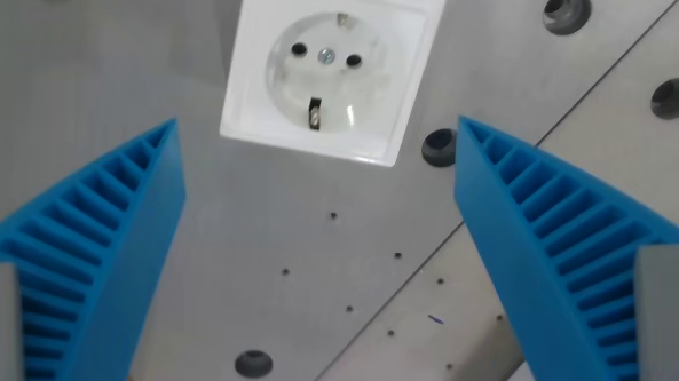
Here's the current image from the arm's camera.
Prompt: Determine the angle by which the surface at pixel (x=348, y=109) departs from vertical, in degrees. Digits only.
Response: 30

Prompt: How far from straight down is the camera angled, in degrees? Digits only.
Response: 30

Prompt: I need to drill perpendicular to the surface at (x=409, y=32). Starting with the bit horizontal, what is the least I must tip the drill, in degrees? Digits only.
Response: 88

